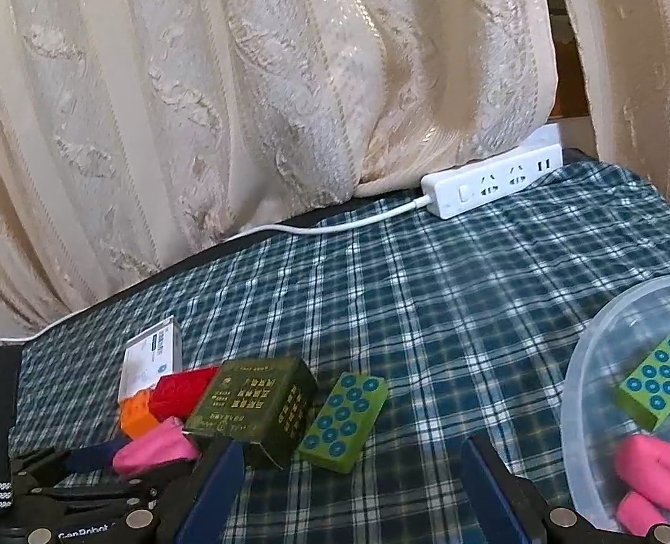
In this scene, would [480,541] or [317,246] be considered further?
[317,246]

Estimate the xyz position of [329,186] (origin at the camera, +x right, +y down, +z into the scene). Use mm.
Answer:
(-7, -104, 452)

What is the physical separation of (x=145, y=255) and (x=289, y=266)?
0.946 ft

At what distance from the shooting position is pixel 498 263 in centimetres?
29.5

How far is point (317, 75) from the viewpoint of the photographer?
36.1 centimetres

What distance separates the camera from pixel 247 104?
14.53 inches

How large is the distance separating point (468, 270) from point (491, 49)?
0.215 metres

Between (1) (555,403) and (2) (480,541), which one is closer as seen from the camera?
(2) (480,541)

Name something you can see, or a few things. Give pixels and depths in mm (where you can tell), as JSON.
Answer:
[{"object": "clear bowl", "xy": [579, 394]}, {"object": "green dotted block", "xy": [657, 381], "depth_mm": 140}]

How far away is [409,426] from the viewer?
0.197 m

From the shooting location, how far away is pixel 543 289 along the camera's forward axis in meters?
0.251

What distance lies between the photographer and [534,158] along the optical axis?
0.386m

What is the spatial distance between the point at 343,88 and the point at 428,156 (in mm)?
120

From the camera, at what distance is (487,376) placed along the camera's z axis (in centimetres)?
20.6

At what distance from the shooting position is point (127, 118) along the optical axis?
1.411 feet

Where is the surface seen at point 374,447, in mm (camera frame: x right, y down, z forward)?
(21, 95, 192)

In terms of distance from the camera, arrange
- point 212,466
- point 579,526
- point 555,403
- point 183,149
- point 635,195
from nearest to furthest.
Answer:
1. point 579,526
2. point 212,466
3. point 555,403
4. point 635,195
5. point 183,149

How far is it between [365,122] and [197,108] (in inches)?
8.20
